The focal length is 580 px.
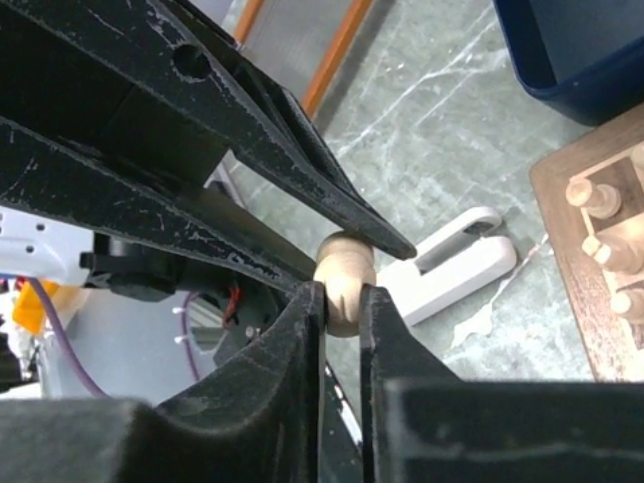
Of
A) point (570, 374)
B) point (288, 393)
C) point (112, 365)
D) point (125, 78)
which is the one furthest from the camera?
point (112, 365)

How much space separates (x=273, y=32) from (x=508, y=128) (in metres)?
0.319

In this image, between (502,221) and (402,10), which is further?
(402,10)

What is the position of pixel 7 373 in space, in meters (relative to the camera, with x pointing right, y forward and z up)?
(-0.784, 1.536, -0.328)

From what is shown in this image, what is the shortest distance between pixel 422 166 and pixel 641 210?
0.175m

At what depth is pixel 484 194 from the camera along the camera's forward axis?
0.376 meters

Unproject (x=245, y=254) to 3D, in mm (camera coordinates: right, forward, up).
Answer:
(-20, 160, -3)

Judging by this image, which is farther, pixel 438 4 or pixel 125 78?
pixel 438 4

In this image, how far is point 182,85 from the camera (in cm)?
14.2

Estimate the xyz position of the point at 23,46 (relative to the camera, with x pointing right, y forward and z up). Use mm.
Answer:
(-66, 134, 44)

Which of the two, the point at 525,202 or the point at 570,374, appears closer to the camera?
the point at 570,374

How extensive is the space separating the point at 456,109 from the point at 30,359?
3.148ft

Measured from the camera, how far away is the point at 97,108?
0.148 metres

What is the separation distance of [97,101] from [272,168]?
0.150 ft

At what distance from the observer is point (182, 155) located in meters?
0.165

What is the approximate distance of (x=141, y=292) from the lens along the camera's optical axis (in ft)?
1.667

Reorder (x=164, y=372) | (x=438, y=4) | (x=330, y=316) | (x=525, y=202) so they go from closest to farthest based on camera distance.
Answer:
(x=330, y=316)
(x=525, y=202)
(x=438, y=4)
(x=164, y=372)

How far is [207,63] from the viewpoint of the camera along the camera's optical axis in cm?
14.3

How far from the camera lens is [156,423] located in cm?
3.4

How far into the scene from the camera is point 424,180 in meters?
0.419

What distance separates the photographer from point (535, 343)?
1.096ft

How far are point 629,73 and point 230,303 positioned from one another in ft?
1.334

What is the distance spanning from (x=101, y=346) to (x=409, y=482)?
2.887 ft
